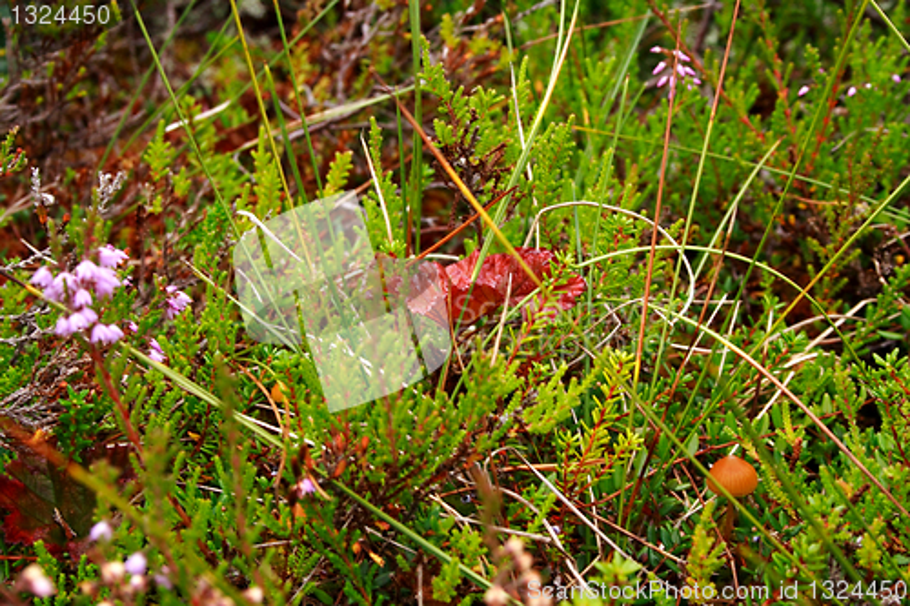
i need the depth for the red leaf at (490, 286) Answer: 285 millimetres or so.
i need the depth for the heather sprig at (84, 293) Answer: 224 millimetres or so.
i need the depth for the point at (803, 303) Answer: 364 millimetres or so.
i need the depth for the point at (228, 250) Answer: 311 millimetres or so.
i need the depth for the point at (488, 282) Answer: 285 millimetres or so.
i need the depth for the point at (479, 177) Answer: 308 millimetres or so.
